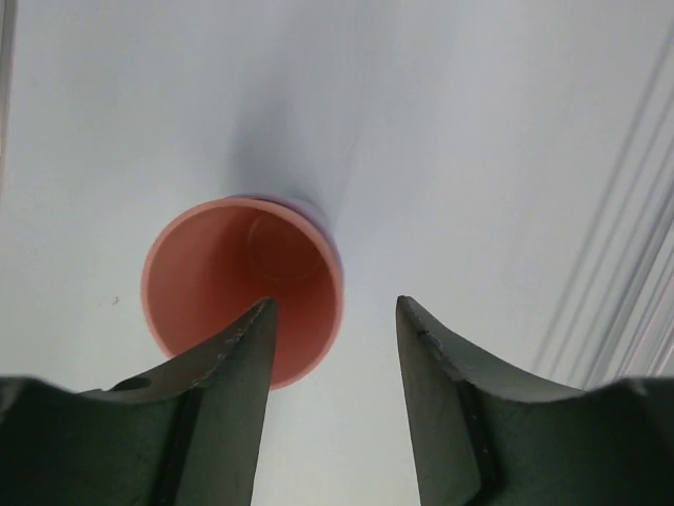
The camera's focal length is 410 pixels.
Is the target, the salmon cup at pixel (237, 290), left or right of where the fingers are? left
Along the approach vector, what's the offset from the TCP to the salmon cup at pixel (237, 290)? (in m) 0.07 m
